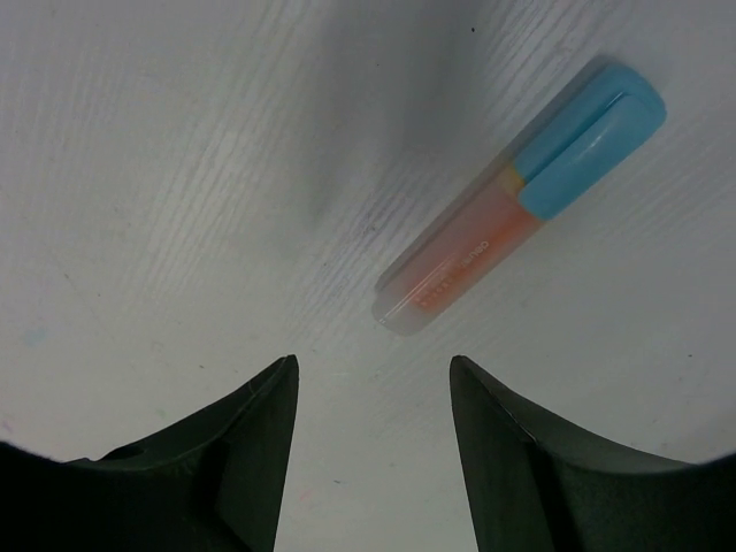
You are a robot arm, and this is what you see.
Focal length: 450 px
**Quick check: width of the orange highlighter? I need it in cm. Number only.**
2.3

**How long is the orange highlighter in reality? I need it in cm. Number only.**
11.8

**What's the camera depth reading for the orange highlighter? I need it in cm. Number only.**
12.1

